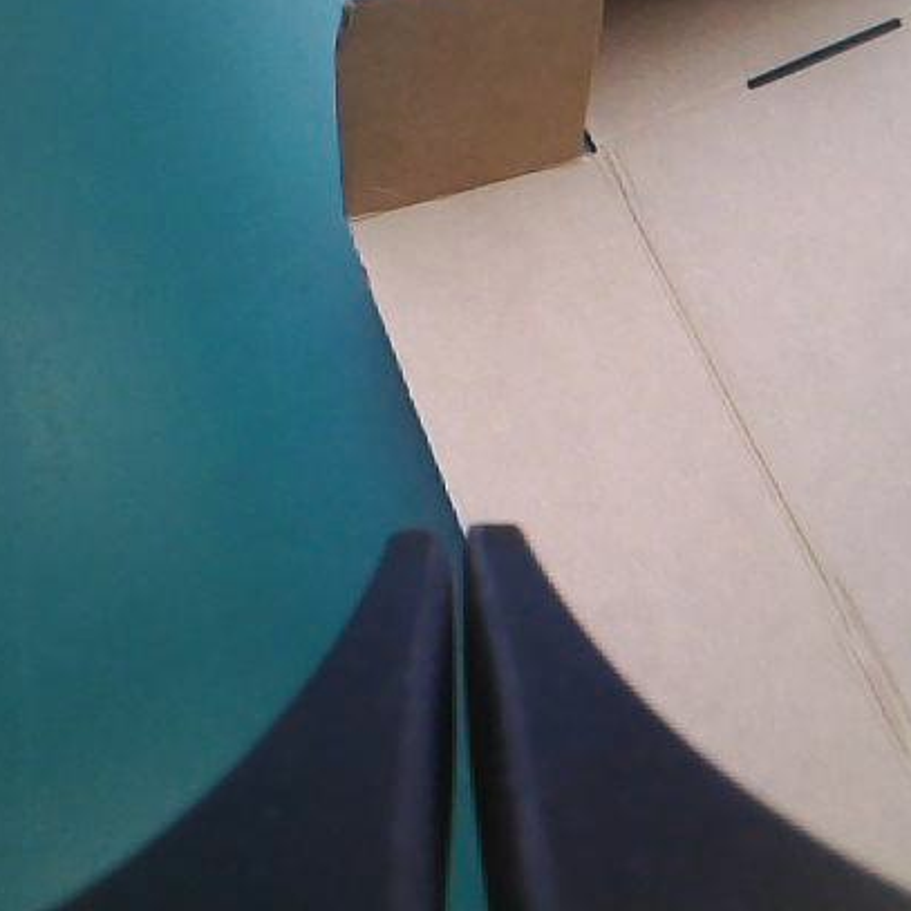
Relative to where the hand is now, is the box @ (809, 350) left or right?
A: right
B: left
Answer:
A
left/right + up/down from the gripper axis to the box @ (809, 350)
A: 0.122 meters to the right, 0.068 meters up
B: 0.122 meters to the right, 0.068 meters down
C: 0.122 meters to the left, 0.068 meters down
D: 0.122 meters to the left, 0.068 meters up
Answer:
B
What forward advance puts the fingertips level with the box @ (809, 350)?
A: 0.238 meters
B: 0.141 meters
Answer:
A
